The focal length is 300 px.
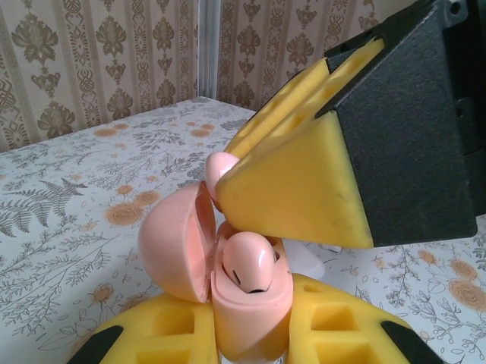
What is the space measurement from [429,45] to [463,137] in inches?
1.17

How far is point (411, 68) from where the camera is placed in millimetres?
64

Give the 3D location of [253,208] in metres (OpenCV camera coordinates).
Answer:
(0.002, 0.007, 0.078)

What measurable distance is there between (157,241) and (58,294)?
0.26 m

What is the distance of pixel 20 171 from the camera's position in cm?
42.7

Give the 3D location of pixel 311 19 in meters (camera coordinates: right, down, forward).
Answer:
(0.145, -0.363, 0.652)

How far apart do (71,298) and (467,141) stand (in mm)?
305

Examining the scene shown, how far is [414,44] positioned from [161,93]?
744 mm

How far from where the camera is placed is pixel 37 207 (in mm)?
361

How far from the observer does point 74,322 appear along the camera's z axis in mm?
243

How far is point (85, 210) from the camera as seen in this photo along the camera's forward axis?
1.205 feet

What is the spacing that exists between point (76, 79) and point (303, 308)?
0.62 m

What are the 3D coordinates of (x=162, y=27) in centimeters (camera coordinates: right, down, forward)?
(-19.0, -35.5, 67.2)

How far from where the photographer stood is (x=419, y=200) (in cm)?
7.1

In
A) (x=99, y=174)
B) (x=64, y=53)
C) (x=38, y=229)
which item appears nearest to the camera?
(x=38, y=229)

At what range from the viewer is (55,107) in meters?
0.53

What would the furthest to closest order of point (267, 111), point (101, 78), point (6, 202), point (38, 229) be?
point (101, 78) → point (6, 202) → point (38, 229) → point (267, 111)

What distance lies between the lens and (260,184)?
74 mm

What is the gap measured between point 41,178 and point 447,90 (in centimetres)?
48.6

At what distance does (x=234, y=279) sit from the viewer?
0.07 m

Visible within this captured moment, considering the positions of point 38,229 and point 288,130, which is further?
point 38,229

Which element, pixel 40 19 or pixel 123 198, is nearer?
pixel 123 198

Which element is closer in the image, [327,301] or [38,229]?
[327,301]
